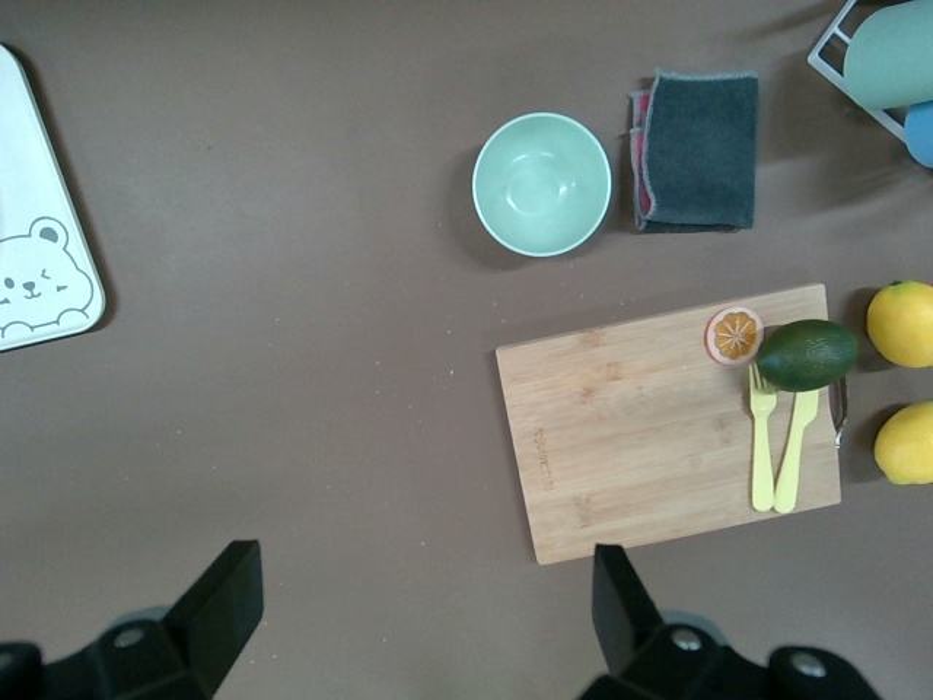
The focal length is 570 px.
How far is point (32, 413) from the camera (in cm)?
56.4
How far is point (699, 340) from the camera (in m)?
0.55
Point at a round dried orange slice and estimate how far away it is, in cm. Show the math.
Position in the image: (736, 328)
Opposite edges: (734, 306), (734, 365)
Size in the image = 365 - 306 = 59 px
True size ≈ 5.7 cm
Distance from the camera = focal length · true size / size in the image = 570 · 5.7 / 59 = 55.1 cm
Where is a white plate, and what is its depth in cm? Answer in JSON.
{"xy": [50, 283], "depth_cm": 53.6}
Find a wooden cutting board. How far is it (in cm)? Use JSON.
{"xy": [630, 426], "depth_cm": 56.6}
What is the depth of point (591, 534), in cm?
59.0
